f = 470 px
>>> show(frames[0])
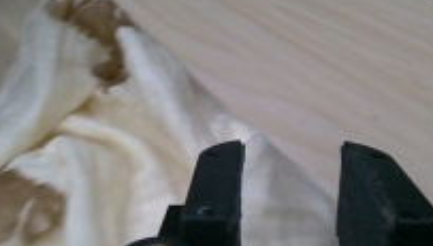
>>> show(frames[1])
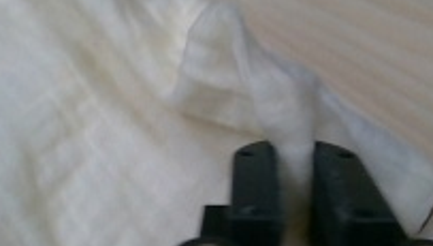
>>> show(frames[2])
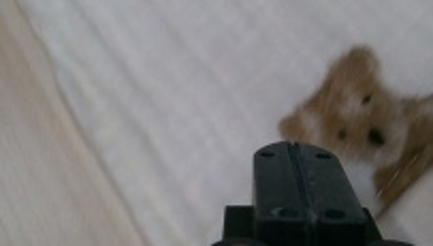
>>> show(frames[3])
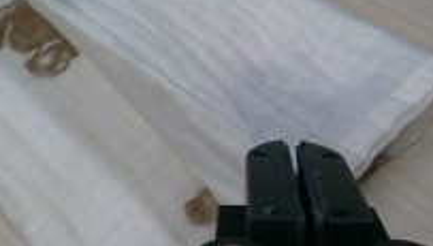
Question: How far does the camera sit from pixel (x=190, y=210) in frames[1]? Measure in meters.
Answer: I'd say 0.113 m.

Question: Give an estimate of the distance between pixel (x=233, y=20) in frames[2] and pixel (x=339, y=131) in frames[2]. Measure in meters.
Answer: Approximately 0.051 m.

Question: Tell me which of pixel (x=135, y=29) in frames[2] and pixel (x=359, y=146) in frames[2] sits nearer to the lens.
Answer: Pixel (x=359, y=146) in frames[2] is nearer.

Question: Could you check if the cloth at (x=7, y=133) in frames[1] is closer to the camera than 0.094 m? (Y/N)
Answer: N

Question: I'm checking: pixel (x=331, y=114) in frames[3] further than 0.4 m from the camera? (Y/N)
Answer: N

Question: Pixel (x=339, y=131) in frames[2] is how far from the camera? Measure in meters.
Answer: About 0.127 m from the camera.

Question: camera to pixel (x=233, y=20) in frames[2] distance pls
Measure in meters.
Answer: The camera is 0.151 m from pixel (x=233, y=20) in frames[2].

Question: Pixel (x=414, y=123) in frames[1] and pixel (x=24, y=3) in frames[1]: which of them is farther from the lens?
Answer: I'd go with pixel (x=24, y=3) in frames[1].

